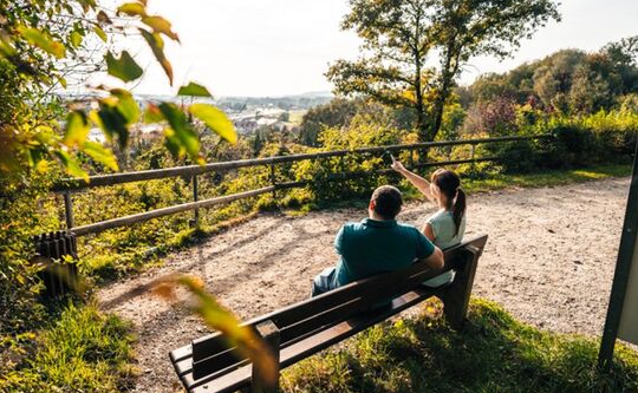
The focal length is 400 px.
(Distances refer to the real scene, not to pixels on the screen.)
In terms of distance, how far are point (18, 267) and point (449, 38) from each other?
1788 cm

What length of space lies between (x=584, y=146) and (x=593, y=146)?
1.26 feet

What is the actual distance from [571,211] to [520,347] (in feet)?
16.5

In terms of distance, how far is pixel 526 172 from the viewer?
1045 cm

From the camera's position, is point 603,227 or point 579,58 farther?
point 579,58

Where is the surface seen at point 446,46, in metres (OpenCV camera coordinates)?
(5.78, -6.84, 17.61)

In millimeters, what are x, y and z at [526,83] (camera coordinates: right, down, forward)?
(21099, -11590, 39660)

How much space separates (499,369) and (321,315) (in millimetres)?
1531

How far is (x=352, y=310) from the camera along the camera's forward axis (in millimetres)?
2505

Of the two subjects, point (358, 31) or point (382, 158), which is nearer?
point (382, 158)

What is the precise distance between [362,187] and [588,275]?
157 inches

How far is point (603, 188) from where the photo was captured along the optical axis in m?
8.91

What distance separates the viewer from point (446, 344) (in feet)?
10.7

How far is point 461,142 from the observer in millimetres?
9448

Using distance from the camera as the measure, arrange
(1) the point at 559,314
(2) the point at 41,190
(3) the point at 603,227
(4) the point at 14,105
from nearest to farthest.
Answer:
(4) the point at 14,105 < (2) the point at 41,190 < (1) the point at 559,314 < (3) the point at 603,227

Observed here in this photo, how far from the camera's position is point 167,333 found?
11.7ft

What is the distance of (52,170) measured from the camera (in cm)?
295

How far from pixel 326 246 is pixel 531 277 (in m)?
2.54

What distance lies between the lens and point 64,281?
375 centimetres

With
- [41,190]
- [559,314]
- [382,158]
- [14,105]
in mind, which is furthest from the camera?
[382,158]

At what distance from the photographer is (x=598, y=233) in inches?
244

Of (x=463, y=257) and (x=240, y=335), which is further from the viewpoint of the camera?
(x=463, y=257)

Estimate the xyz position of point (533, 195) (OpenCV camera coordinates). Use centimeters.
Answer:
(446, -4, 828)
